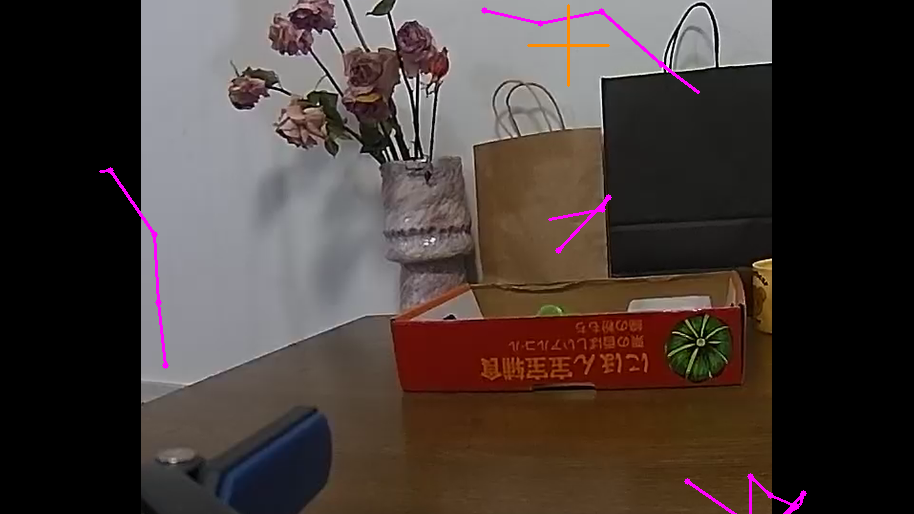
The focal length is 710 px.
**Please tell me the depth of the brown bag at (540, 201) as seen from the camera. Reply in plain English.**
In camera coordinates, the brown bag at (540, 201) has a depth of 100.8 centimetres.

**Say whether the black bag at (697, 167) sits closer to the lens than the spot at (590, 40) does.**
yes

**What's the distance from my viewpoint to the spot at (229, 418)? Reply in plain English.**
Looking through the camera, the spot at (229, 418) is about 64.4 centimetres away.

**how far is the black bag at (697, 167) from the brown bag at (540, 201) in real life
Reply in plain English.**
Going straight from the brown bag at (540, 201) to the black bag at (697, 167) covers 23.6 centimetres.

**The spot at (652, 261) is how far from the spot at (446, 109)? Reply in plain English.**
Measured point to point, the spot at (446, 109) and the spot at (652, 261) are 42.1 centimetres apart.

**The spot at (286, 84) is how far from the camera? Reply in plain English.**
The camera sees the spot at (286, 84) at a depth of 122.8 centimetres.

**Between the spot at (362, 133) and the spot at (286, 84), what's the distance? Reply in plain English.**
The spot at (286, 84) lies at a distance from the spot at (362, 133) of about 28.3 centimetres.

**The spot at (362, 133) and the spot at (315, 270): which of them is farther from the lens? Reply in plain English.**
In this photo, of the spot at (362, 133) and the spot at (315, 270), the more distant one is the spot at (315, 270).

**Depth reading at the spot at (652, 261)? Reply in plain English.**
The estimated depth of the spot at (652, 261) from the camera is 90.6 centimetres.

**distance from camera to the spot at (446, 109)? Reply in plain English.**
Along the camera's viewing axis, the spot at (446, 109) is 111.9 centimetres out.

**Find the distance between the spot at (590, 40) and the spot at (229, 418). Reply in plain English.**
The estimated distance from the spot at (229, 418) to the spot at (590, 40) is 73.1 centimetres.

